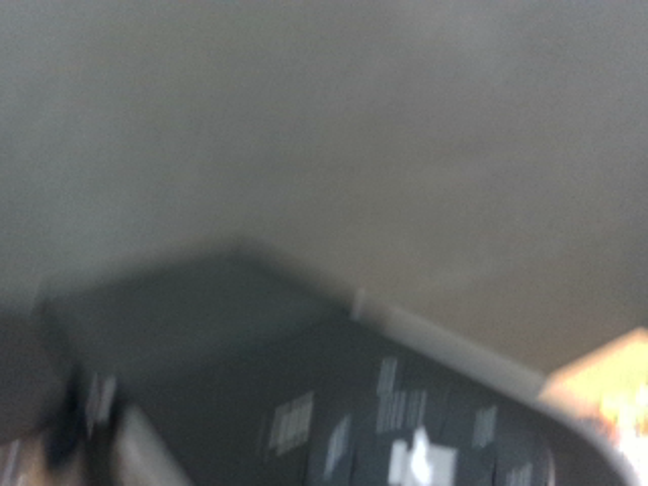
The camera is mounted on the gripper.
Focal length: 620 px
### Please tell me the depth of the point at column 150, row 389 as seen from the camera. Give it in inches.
It's 8.8 in away.

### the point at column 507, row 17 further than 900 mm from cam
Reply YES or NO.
NO

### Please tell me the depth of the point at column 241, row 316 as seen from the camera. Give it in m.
About 0.278 m from the camera.

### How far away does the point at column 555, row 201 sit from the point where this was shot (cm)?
67.1 cm.

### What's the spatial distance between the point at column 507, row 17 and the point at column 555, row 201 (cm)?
roughly 20.9 cm

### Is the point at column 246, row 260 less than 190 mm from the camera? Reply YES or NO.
NO

